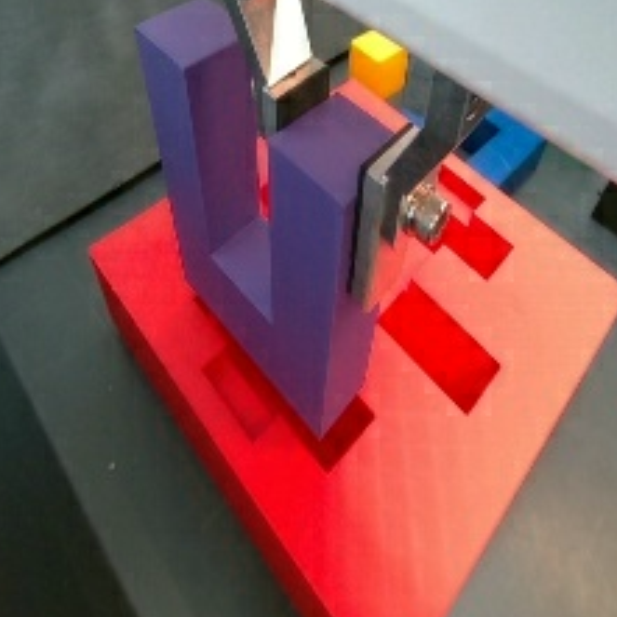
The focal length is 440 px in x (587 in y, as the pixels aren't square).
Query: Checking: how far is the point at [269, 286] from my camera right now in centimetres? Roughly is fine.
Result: about 19 cm
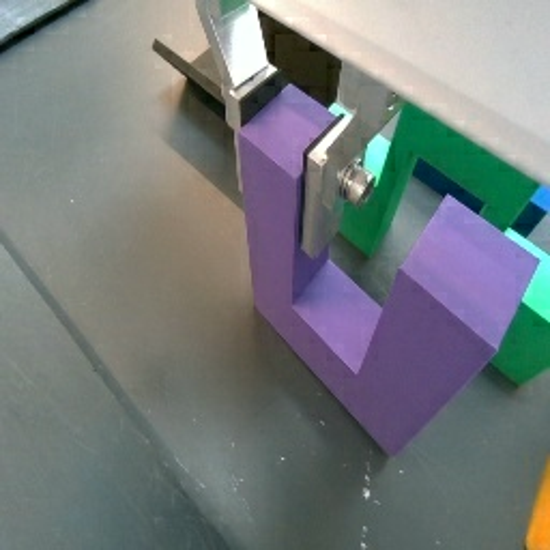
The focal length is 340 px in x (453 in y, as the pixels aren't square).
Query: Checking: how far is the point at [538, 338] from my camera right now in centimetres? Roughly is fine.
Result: about 17 cm
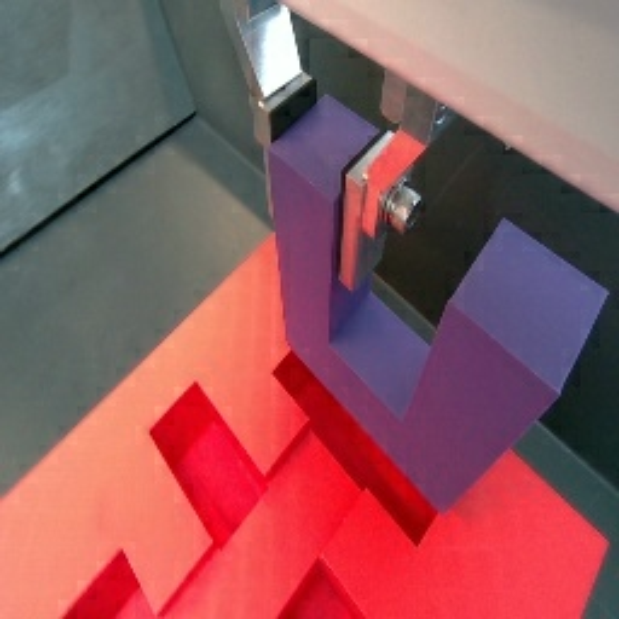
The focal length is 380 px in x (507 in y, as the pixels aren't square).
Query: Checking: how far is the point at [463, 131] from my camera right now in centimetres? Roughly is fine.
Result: about 23 cm
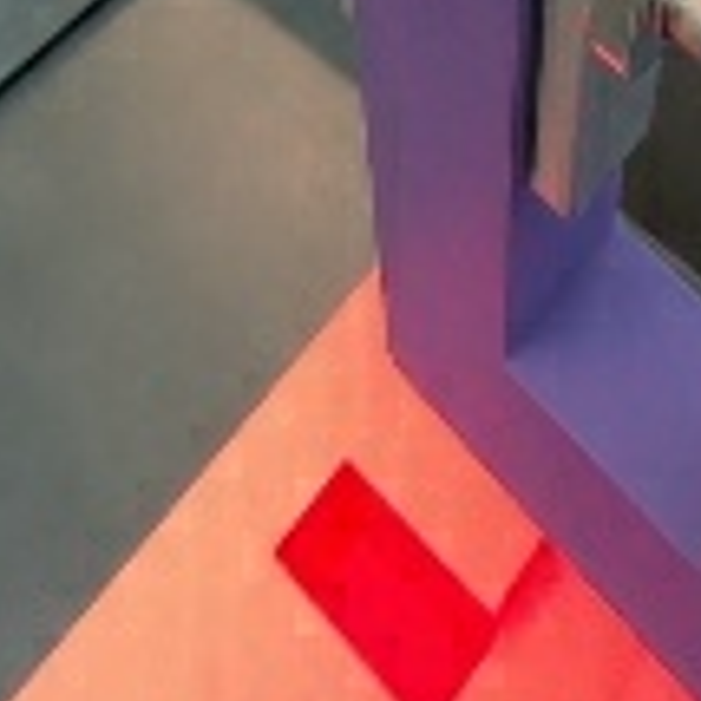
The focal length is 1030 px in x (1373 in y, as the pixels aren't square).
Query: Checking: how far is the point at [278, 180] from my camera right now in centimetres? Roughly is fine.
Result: about 45 cm
